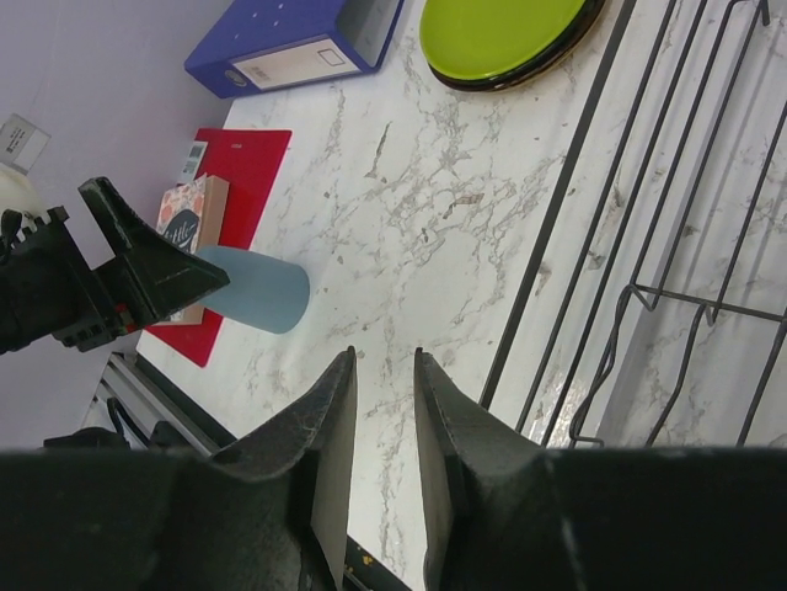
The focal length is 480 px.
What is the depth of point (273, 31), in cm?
54.5
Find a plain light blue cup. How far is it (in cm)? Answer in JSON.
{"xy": [266, 294], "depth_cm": 46.6}
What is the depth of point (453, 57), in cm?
41.4
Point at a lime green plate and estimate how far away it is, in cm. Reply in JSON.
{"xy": [474, 40], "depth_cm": 41.3}
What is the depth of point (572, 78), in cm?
37.9
